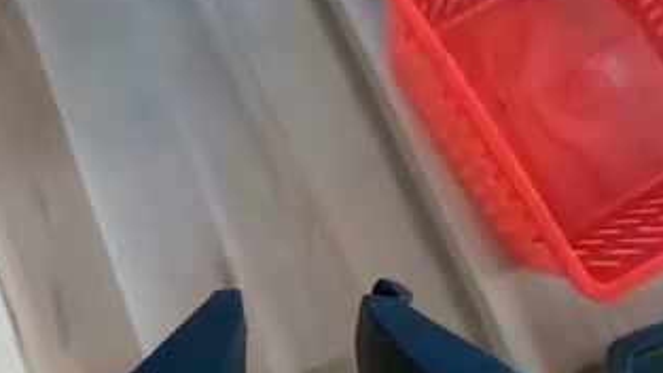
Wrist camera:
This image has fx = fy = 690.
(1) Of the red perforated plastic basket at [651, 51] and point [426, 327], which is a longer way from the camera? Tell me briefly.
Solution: The red perforated plastic basket at [651, 51] is the farther one.
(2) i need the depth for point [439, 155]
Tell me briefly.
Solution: About 0.246 m.
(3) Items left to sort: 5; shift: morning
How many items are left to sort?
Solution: There are 5 items left to sort.
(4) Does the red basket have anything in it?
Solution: The part of the basket in view looks empty.
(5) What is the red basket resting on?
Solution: A pale, wood-like surface
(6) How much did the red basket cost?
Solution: Can't tell from the photo
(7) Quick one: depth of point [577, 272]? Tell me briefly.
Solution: About 0.184 m.
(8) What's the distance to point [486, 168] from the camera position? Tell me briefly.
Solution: The camera is 0.207 m from point [486, 168].
